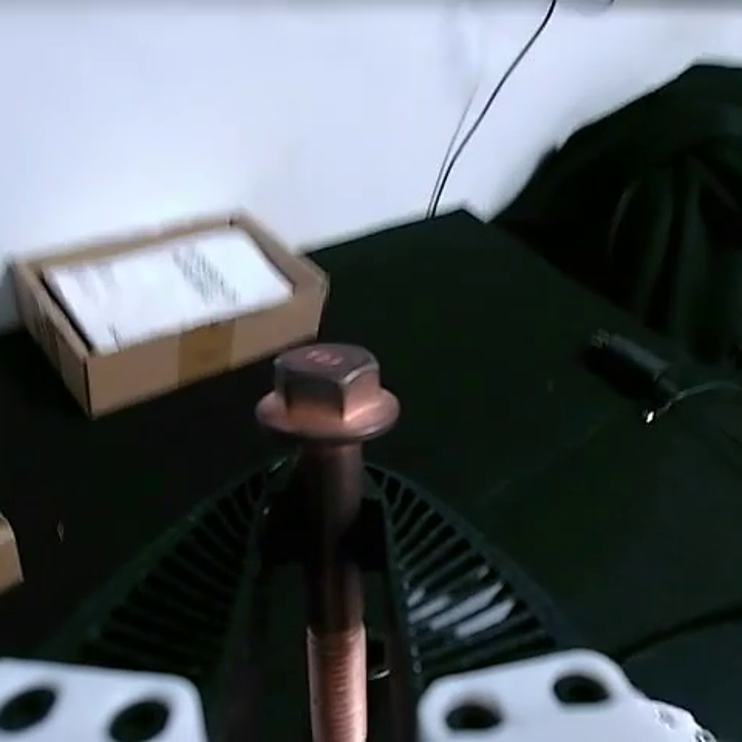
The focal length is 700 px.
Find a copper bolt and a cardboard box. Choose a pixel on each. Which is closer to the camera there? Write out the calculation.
Copper bolt: at (330, 402), depth ≈ 10.8 cm
Cardboard box: at (105, 382), depth ≈ 40.1 cm
Depths: 10.8 < 40.1
Closer to the camera: copper bolt
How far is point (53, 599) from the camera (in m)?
0.327
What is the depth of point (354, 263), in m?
0.571
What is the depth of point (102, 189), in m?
0.448
